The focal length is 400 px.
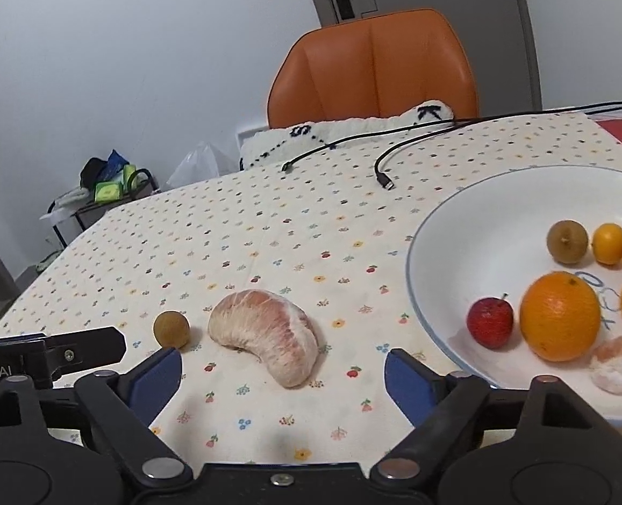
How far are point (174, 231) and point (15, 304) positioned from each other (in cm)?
23.0

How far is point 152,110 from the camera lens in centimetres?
172.5

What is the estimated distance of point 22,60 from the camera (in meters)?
1.577

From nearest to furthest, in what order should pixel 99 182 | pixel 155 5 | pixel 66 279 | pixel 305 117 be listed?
1. pixel 66 279
2. pixel 305 117
3. pixel 155 5
4. pixel 99 182

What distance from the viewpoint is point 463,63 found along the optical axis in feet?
2.145

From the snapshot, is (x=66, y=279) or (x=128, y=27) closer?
(x=66, y=279)

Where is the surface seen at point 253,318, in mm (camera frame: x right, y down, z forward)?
(-34, 40, 236)

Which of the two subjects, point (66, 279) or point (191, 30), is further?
point (191, 30)

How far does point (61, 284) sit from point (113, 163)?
1606mm

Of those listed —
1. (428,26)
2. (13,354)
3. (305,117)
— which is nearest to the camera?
(13,354)

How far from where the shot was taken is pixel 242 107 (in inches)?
66.44

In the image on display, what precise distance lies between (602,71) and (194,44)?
158.9cm

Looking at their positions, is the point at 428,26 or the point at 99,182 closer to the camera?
the point at 428,26

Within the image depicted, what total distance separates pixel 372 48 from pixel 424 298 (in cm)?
78.2

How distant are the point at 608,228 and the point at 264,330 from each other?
0.216m

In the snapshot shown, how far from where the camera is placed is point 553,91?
1.315m

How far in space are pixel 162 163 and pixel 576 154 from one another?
1.863 meters

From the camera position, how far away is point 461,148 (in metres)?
0.415

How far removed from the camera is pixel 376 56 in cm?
80.3

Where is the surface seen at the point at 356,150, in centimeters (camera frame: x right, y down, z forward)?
(5.7, -12.7, 49.1)

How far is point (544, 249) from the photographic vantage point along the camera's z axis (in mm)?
228

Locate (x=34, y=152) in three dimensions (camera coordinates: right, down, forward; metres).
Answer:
(-1.601, -0.593, 1.885)

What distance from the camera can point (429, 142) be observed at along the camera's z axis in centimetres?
45.1
